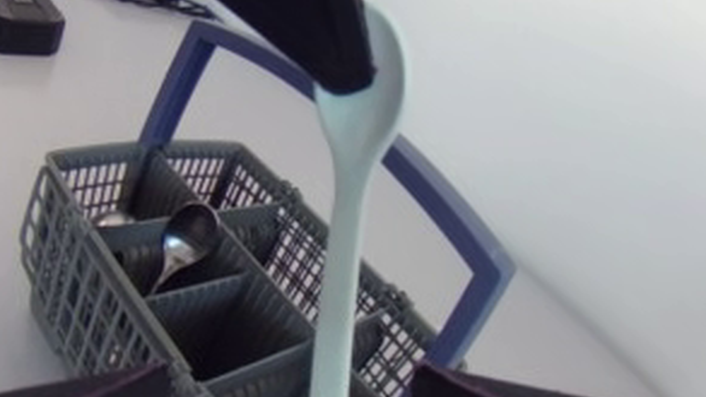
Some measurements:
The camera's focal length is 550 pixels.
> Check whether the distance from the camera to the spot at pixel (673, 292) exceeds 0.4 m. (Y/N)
Y
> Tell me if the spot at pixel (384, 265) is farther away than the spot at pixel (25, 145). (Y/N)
Y
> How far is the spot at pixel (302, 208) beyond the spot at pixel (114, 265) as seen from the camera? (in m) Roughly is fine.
0.12
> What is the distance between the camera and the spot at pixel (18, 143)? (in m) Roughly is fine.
0.44
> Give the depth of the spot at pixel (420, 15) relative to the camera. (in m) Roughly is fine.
0.81
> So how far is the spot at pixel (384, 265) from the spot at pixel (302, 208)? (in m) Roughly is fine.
0.25
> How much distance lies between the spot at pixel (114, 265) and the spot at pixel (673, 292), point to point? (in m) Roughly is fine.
0.68
